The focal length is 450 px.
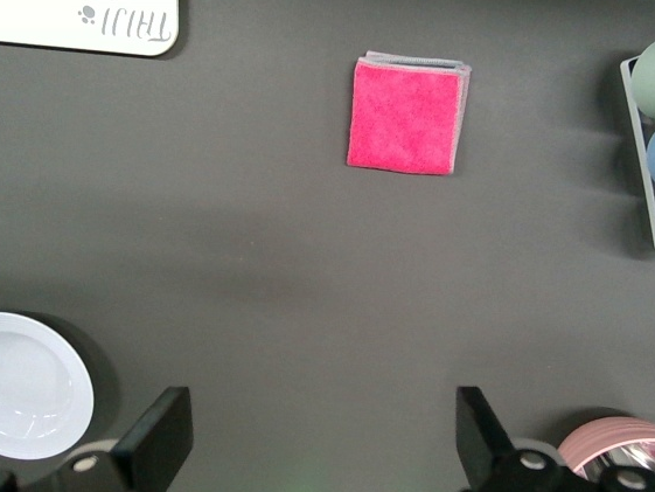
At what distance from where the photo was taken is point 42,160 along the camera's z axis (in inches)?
22.35

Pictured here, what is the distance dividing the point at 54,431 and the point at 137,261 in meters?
0.282

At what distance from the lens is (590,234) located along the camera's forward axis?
1.693ft

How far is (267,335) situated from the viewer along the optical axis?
1.958ft

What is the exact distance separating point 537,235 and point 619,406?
0.855ft

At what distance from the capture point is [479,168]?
20.07 inches

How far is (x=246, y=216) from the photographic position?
21.90 inches

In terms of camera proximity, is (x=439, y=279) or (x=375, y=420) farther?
(x=375, y=420)

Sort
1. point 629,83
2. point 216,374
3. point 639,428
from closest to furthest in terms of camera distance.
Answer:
point 629,83 → point 639,428 → point 216,374

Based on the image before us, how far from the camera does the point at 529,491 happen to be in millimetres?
93

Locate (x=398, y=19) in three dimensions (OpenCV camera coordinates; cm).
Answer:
(7.7, -24.3, 47.8)

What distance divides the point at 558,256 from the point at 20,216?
2.216ft

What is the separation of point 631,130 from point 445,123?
207 millimetres

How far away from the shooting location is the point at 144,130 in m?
0.542

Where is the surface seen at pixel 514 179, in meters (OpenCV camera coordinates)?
(0.215, -0.076, 0.509)

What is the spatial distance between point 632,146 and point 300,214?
0.384 meters

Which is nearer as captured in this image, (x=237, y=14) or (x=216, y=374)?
(x=237, y=14)

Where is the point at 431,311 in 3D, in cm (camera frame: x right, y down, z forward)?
(13.1, 8.2, 56.3)

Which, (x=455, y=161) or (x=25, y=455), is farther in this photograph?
(x=25, y=455)

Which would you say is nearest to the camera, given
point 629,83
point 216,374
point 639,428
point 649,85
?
point 649,85

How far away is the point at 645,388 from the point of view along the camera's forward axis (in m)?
0.559

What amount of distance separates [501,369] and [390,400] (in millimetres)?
150

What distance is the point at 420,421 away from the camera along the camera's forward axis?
60.5 cm
